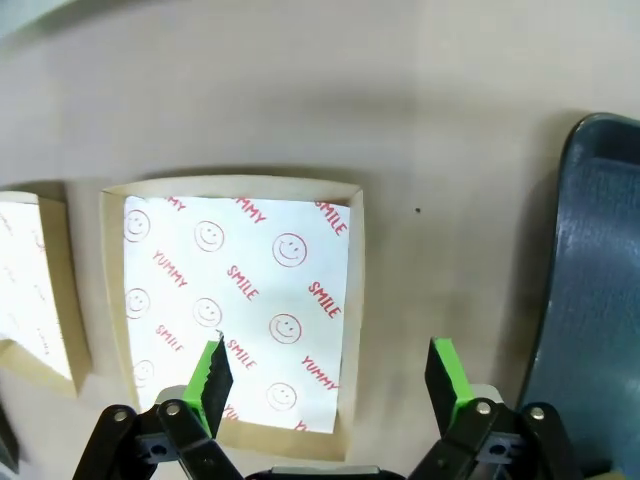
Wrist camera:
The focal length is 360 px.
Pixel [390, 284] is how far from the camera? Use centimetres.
17.7cm
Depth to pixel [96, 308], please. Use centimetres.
21.0cm
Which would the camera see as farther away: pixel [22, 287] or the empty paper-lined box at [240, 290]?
pixel [22, 287]
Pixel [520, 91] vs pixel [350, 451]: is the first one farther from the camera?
nope
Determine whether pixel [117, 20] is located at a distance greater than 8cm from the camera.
yep
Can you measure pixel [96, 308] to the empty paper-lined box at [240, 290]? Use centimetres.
11.2cm
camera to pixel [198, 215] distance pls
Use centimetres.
18.4cm
